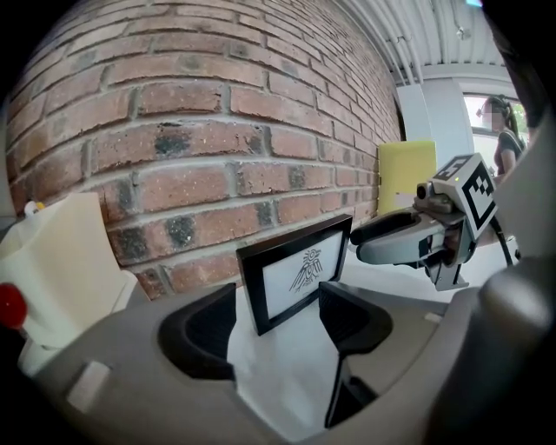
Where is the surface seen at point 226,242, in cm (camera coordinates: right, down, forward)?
(-7.3, 2.9, 17.8)

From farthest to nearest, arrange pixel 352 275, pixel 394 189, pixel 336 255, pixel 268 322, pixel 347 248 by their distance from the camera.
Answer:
pixel 394 189 → pixel 347 248 → pixel 352 275 → pixel 336 255 → pixel 268 322

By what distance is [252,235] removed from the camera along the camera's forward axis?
199 mm

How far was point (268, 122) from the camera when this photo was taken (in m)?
0.175

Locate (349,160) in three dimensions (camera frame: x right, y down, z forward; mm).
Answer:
(202, -174, 322)

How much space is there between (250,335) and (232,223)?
14.3 cm

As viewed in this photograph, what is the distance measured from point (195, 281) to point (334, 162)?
0.363 m

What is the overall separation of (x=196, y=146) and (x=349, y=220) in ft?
0.708

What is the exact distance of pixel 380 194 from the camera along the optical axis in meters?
0.493

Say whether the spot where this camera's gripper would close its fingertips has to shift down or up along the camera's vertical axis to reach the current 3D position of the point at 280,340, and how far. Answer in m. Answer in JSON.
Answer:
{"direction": "down", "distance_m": 0.076}

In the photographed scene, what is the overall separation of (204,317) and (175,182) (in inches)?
5.79

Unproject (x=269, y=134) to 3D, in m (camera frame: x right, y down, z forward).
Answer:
(-0.012, -0.136, 0.181)

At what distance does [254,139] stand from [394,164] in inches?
22.59

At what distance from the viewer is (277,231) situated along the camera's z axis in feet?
0.741

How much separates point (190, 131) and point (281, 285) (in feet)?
0.665

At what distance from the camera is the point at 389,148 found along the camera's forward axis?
0.401 meters

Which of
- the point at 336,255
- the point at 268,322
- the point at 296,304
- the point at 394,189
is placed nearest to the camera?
the point at 268,322

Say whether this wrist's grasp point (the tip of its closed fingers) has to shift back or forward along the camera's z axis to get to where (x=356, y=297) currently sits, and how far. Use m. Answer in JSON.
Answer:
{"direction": "back", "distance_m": 0.056}

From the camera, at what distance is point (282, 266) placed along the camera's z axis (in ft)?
0.376

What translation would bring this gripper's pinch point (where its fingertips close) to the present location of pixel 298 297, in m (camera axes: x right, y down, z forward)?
(0.017, 0.038, 0.035)

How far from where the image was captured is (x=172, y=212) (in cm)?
13.2

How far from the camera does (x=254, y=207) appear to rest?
0.630 feet

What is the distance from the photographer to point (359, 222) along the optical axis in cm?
42.5

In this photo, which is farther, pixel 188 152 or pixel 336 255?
pixel 336 255

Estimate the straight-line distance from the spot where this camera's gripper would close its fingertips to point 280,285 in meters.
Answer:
0.014

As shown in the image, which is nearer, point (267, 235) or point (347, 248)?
point (267, 235)
